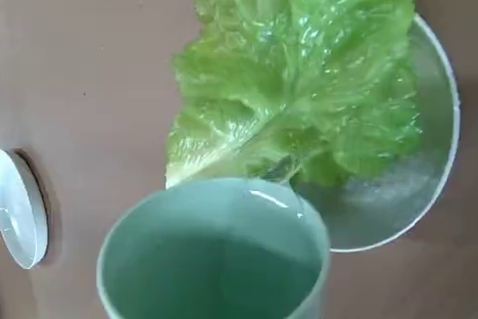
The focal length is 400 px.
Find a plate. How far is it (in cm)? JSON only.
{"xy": [18, 206], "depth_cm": 60.1}
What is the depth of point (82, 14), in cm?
38.1
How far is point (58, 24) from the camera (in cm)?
41.5
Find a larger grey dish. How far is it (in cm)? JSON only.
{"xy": [366, 214], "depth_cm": 18.6}
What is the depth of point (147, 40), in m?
0.324
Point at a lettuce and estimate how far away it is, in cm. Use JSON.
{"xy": [295, 78], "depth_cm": 18.0}
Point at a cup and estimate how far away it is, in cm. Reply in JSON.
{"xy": [213, 268], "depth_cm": 15.1}
